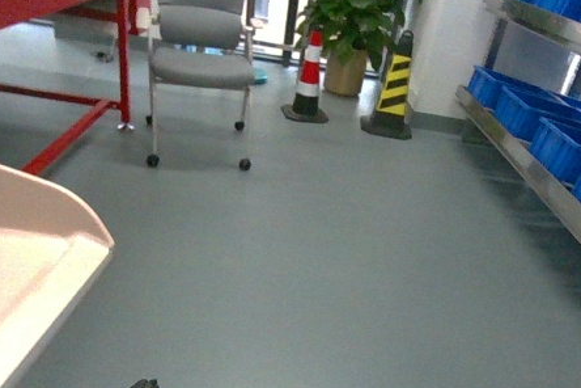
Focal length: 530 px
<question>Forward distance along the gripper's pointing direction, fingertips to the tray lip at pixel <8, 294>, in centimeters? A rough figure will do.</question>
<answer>14</answer>
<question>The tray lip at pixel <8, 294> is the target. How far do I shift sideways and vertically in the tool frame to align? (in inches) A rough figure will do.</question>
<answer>left by 6 / down by 3</answer>
